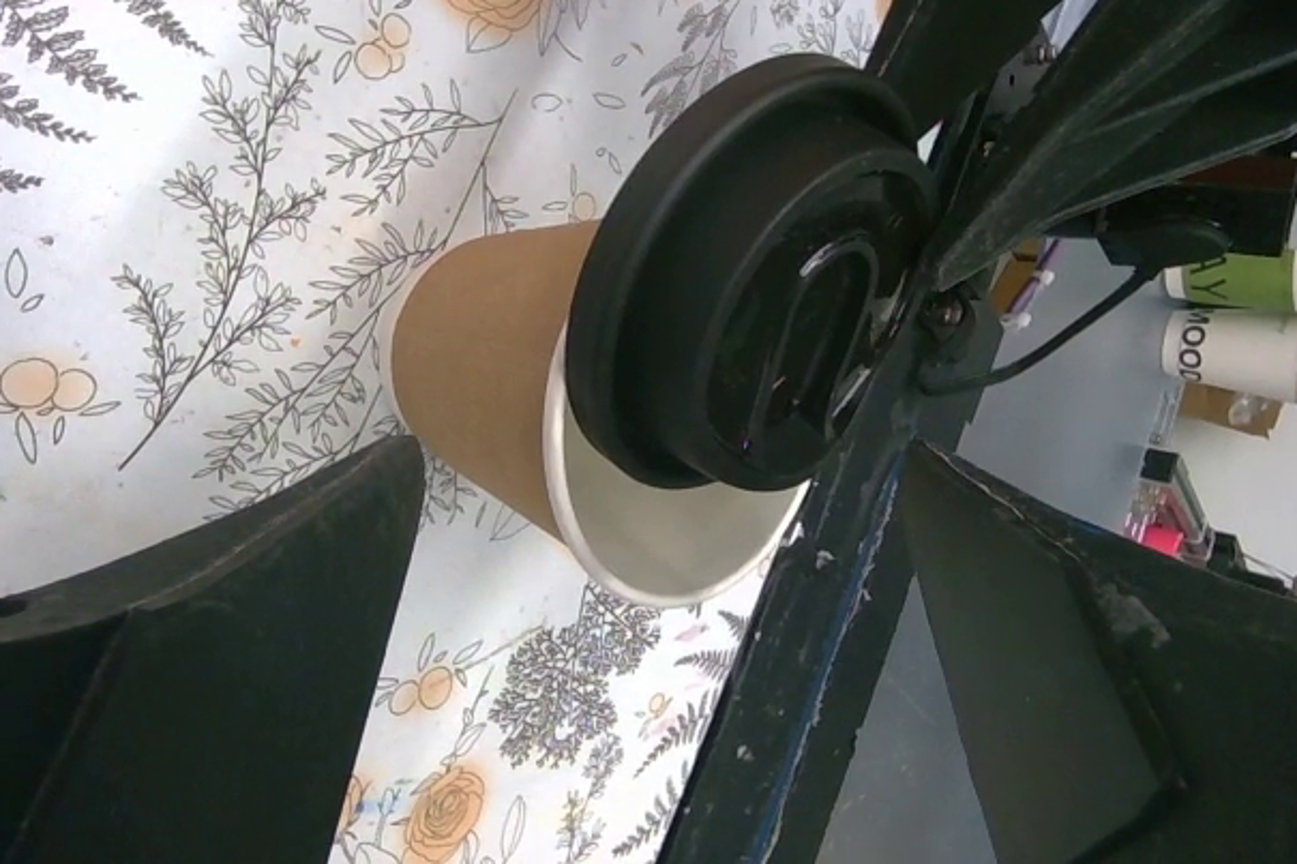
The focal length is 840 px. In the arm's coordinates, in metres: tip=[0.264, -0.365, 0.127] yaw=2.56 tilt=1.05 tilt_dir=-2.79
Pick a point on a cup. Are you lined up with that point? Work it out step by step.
Cup: at (474, 337)
Spot straight below the gripper: (655, 457)
Gap right in the picture: about -0.004 m
Gap up in the picture: about 0.019 m
Picture right, in the arm's axes = (cos(yaw), sin(yaw)) = (cos(2.56), sin(2.56)) = (-0.836, 0.549)
Picture up, in the arm's axes = (-sin(yaw), cos(yaw)) = (-0.549, -0.836)
Move = gap right * picture right + gap up * picture up = -0.004 * (-0.836, 0.549) + 0.019 * (-0.549, -0.836) = (-0.007, -0.018) m
Target = tip + move = (0.264, -0.365) + (-0.007, -0.018) = (0.257, -0.383) m
Distance to move = sqrt((-0.007)^2 + (-0.018)^2) = 0.019 m
Lined up (within 0.02 m)? 0.019 < 0.02, so yes
